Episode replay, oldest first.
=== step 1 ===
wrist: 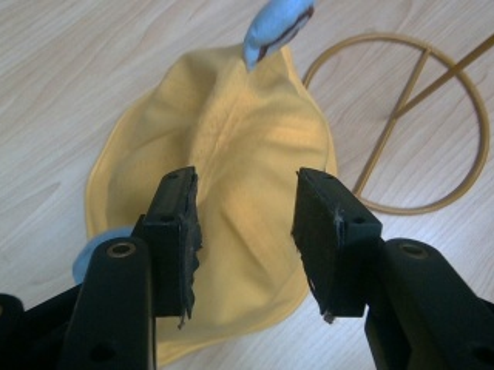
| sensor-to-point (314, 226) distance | 9 centimeters |
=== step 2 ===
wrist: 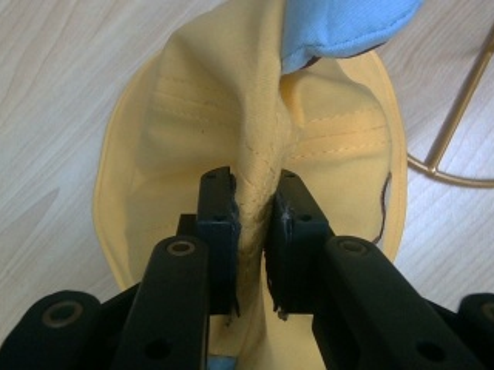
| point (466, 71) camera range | 21 centimeters |
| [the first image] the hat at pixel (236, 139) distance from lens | 15 centimeters |
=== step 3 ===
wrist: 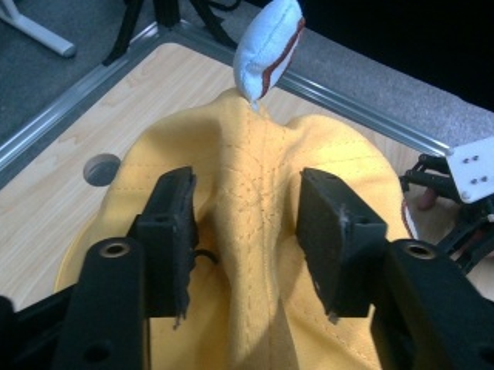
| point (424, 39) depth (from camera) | 125 centimeters |
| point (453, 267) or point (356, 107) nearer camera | point (453, 267) |
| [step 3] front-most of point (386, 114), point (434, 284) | point (434, 284) |
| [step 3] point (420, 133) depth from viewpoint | 127 centimeters |
